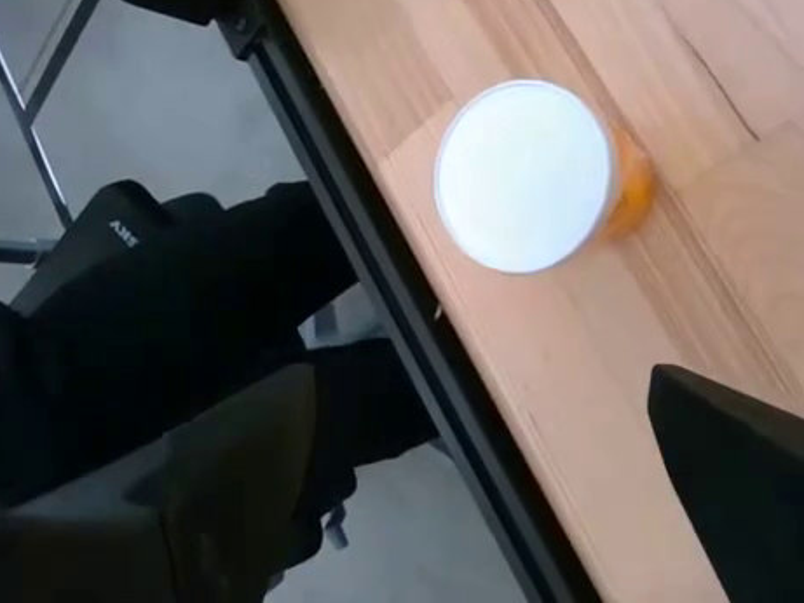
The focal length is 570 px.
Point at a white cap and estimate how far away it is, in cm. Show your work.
Position in the image: (524, 169)
Edge pixels: (457, 241), (589, 110)
Apparent span = sqrt((589 - 457)^2 + (241 - 110)^2) = 186 px
Actual span ≈ 4.4 cm
Distance from the camera = focal length * actual span / apparent span = 570 * 4.4 / 186 = 13.5 cm
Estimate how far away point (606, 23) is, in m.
0.181
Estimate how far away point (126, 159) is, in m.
1.620
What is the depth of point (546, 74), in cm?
19.4
